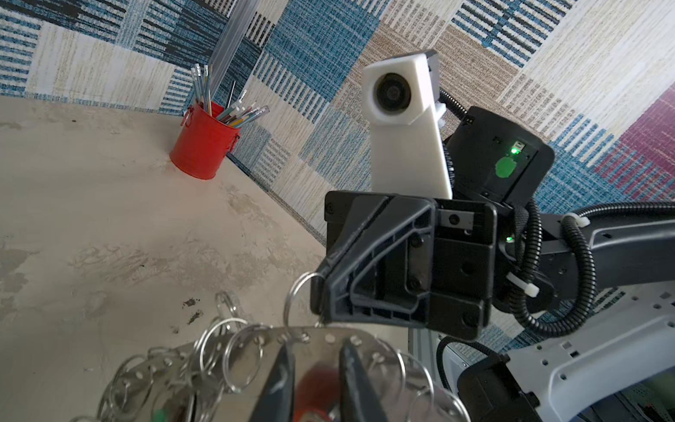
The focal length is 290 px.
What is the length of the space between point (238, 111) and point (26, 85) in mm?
328

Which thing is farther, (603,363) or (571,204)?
(571,204)

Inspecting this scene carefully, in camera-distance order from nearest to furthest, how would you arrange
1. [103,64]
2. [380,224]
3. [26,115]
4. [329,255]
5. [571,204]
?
[329,255] < [380,224] < [26,115] < [103,64] < [571,204]

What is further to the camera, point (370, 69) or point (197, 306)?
point (197, 306)

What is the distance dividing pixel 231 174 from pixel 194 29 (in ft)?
1.027

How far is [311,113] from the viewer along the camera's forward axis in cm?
68.6

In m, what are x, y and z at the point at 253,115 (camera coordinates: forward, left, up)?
(0.539, 0.164, 0.171)

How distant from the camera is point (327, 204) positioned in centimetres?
19.9

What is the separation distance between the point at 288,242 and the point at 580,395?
442mm

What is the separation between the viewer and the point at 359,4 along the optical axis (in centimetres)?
60.9

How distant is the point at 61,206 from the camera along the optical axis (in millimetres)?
314

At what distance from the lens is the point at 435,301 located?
168 millimetres

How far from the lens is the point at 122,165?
1.406 feet

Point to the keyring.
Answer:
[287, 305]

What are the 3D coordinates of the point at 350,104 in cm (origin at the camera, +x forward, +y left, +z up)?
(65.8, -2.7, 22.9)

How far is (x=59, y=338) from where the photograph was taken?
0.760 ft

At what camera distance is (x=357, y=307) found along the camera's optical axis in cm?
13.5

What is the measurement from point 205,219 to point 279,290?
16.1 cm
